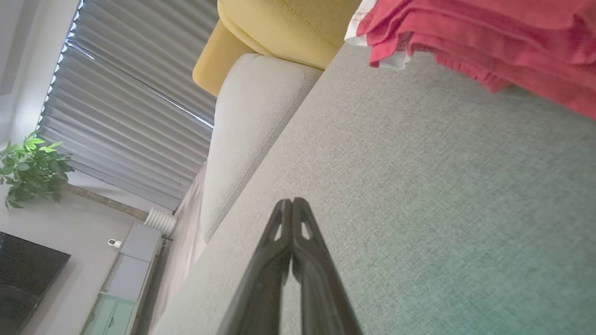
Work out how far the spot at pixel (209, 84) is from the camera's viewpoint. Use metres. Format: JSON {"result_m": 2.72}
Work out how far the spot at pixel (427, 118) is from the camera's viewpoint. Use metres. Format: JSON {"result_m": 0.18}
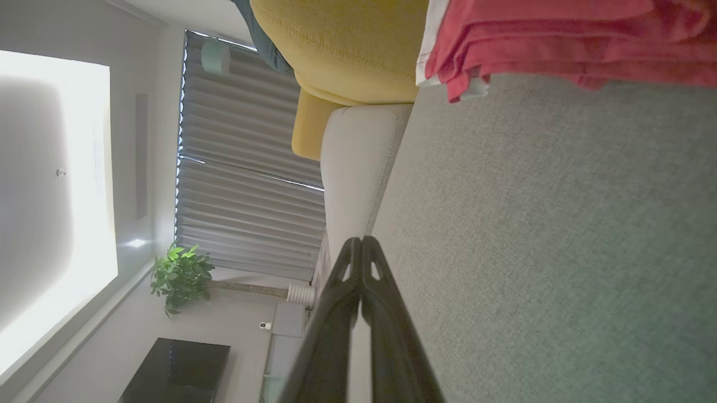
Work out how far the spot at pixel (564, 33) is from the camera's viewpoint. Use metres. Format: JSON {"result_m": 0.09}
Work out how far the spot at pixel (205, 379) is from the camera's viewpoint. Use metres. Format: JSON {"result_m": 2.49}
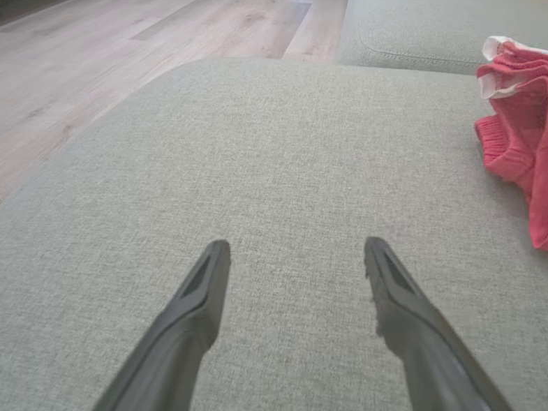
Work out how far the spot at pixel (150, 111) is from the camera's viewpoint. Use metres. Format: JSON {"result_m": 0.33}
Work out how far the spot at pixel (510, 175) is from the camera's viewpoint. Use metres. Format: JSON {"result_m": 0.20}
